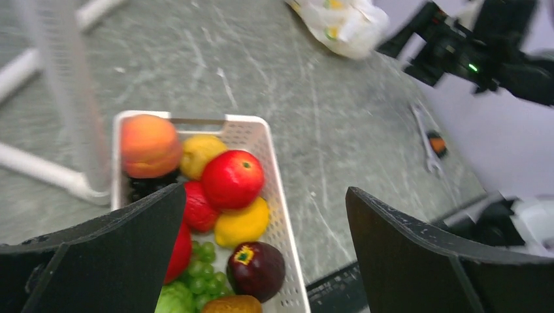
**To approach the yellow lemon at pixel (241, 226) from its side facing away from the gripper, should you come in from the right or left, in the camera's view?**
Left

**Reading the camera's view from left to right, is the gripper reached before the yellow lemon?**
No

